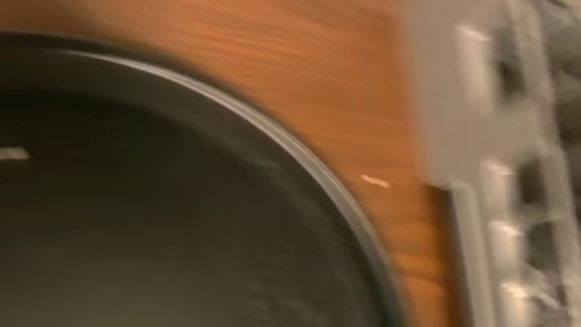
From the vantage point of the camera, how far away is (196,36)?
31.2 cm

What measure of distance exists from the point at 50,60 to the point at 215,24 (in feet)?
0.331

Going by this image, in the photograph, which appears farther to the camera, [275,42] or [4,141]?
[275,42]

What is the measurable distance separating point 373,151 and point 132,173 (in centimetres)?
16.5

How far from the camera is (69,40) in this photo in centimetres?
25.2

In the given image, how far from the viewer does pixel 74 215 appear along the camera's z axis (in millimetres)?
248

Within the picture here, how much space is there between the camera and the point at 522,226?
0.316m

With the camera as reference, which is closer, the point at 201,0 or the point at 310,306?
the point at 310,306

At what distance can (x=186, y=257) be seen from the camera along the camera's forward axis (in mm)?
267

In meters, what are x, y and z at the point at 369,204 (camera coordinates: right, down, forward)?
(0.054, 0.028, 0.346)

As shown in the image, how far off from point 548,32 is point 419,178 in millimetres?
180

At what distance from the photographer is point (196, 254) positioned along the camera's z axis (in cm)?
27.0

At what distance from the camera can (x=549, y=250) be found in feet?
0.985

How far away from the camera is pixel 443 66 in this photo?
1.228 ft

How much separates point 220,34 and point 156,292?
0.155 meters

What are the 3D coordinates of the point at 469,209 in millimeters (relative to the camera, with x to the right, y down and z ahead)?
(122, 31, 343)

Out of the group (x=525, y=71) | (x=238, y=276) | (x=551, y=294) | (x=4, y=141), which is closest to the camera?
(x=4, y=141)

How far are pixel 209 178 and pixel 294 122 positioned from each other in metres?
0.074

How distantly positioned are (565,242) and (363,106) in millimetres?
161

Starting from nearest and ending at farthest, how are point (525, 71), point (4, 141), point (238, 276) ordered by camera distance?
point (4, 141), point (238, 276), point (525, 71)

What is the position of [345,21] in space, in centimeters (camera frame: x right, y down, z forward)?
(4.1, -10.1, 37.9)

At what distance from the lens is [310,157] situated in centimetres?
30.3

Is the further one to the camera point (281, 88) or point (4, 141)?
point (281, 88)
